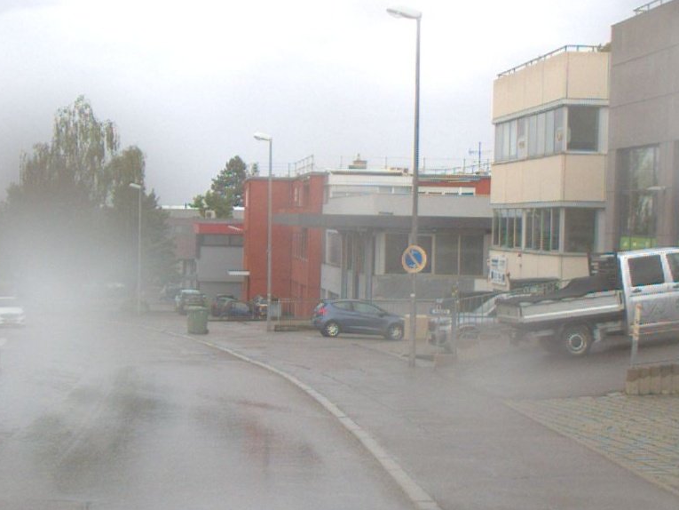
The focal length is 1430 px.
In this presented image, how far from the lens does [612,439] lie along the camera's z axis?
15.9 meters

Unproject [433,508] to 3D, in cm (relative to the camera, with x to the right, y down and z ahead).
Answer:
(72, 186, 1107)

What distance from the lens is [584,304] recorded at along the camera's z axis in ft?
99.0

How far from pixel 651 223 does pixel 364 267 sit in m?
35.0

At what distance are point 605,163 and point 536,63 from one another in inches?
207

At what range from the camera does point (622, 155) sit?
43229 mm

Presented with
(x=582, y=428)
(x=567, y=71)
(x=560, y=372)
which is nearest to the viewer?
(x=582, y=428)

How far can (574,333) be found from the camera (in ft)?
99.2

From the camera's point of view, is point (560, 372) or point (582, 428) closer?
point (582, 428)

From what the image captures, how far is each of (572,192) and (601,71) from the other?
13.0ft

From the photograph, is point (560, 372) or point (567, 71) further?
point (567, 71)

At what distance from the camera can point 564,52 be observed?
49.0m

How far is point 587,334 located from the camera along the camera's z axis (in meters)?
30.2

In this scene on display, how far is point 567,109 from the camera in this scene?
49.1 meters

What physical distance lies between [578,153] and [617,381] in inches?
1012

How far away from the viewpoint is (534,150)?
173 ft

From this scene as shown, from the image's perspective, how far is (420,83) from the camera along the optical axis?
3340cm

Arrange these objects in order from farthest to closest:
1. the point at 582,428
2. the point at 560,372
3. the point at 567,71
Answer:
the point at 567,71
the point at 560,372
the point at 582,428

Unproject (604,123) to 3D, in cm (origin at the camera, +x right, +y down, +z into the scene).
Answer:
(891, -420, 4926)

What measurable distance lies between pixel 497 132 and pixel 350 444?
1735 inches

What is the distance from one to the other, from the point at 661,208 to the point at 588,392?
16908 mm

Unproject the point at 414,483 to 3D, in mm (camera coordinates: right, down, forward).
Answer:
(651, 1880, 12401)
